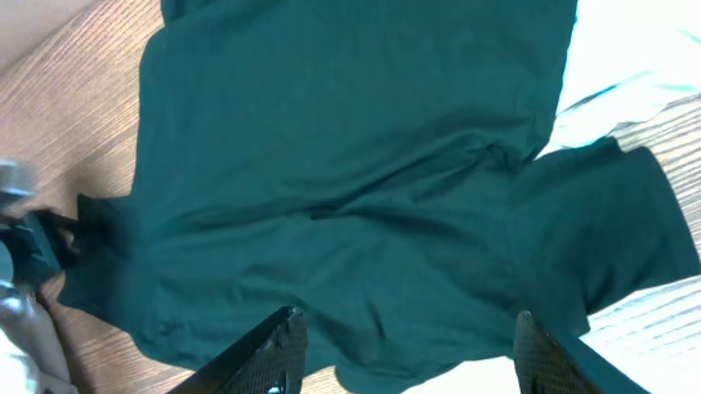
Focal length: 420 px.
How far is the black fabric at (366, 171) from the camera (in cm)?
43.4
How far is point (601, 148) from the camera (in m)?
0.353
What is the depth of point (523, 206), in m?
0.360
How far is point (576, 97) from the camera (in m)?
0.349
